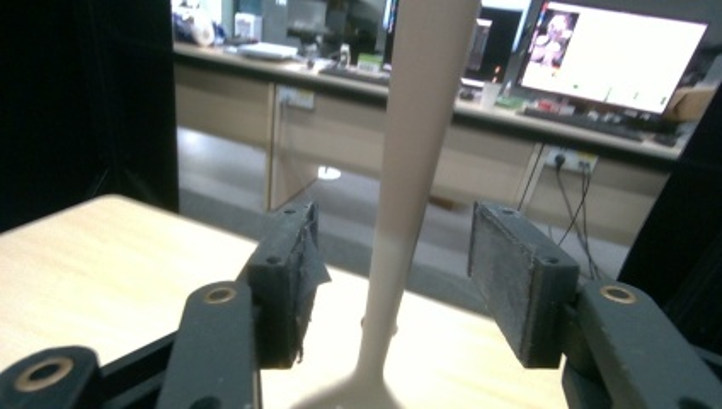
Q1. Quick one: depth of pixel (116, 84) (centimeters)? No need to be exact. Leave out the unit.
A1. 130

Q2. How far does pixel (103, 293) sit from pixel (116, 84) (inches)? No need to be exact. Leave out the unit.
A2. 45

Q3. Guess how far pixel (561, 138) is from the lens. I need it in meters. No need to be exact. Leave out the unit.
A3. 1.07

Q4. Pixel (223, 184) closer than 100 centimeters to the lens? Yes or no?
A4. no

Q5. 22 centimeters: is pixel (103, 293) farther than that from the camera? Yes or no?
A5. yes

